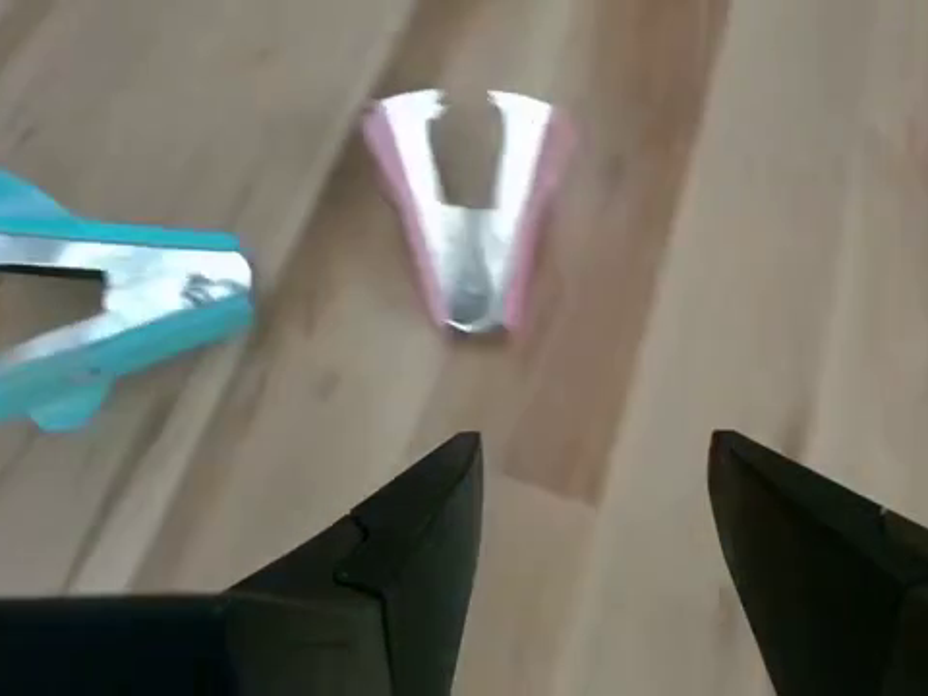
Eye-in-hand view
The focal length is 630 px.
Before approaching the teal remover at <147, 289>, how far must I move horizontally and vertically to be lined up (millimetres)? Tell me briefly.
97 mm left and 21 mm up should do it.
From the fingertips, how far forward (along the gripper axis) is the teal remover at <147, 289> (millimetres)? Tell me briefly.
Approx. 34 mm.
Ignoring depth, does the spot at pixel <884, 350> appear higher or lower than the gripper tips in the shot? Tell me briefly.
In the shot, the spot at pixel <884, 350> appears higher than the gripper tips.
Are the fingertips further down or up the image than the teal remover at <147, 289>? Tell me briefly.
In the image, the fingertips appear further down.
